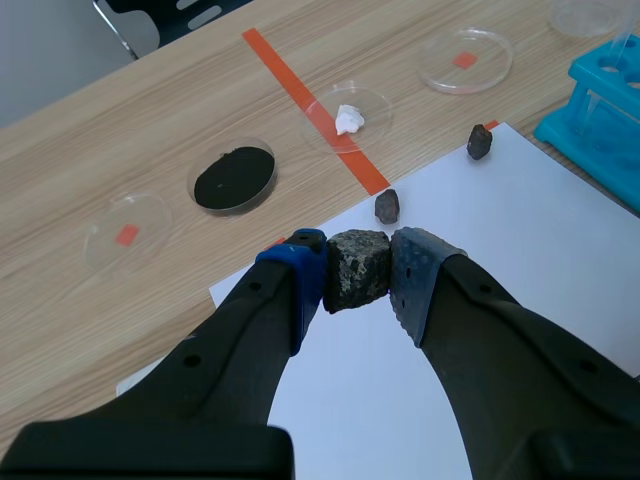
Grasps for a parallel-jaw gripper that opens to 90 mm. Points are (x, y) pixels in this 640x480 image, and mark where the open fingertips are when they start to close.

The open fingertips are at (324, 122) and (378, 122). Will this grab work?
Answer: Yes

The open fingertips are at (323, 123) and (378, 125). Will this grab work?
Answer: Yes

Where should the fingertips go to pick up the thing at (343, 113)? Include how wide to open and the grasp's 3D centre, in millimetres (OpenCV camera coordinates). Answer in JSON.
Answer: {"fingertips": [[327, 124], [374, 124]], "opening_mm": 46, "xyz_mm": [27, -120, 383]}

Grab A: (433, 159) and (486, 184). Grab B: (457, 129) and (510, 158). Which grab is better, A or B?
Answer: B

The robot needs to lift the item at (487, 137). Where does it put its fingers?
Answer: [[457, 139], [500, 157]]

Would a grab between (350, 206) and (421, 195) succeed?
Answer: Yes

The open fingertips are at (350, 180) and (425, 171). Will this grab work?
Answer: No

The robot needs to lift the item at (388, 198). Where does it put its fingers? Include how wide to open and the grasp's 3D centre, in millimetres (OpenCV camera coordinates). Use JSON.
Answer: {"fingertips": [[362, 212], [412, 207]], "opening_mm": 40, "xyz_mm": [53, -30, 325]}

